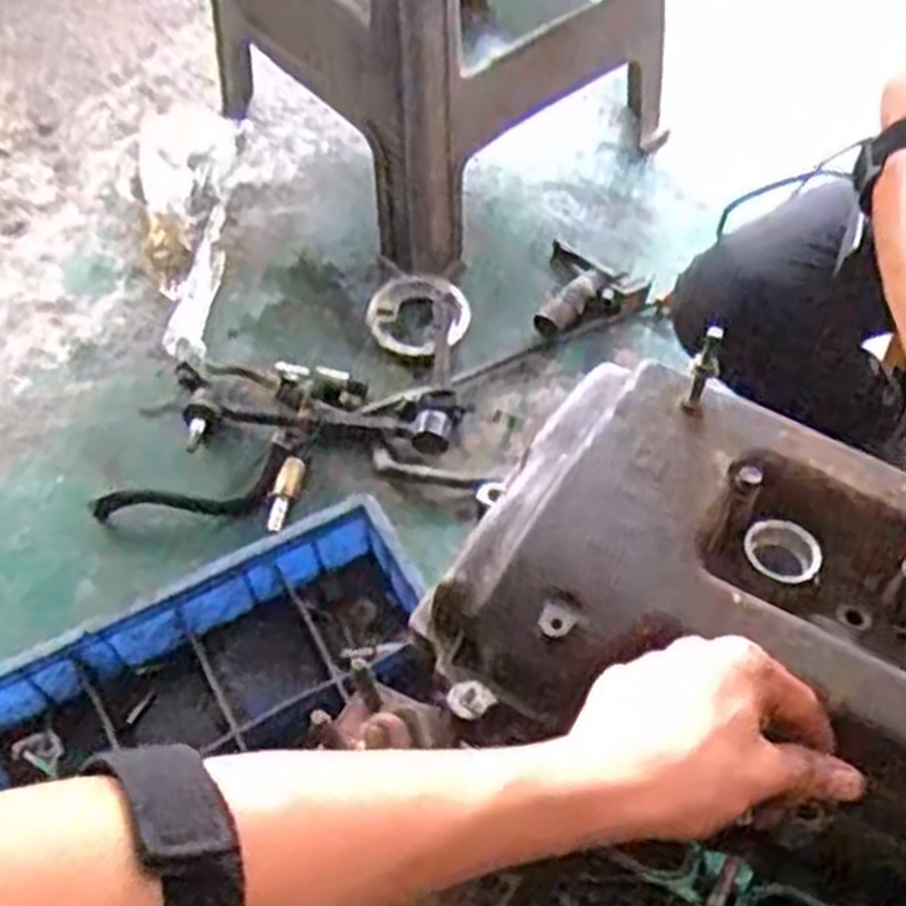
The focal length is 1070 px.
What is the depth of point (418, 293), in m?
1.284
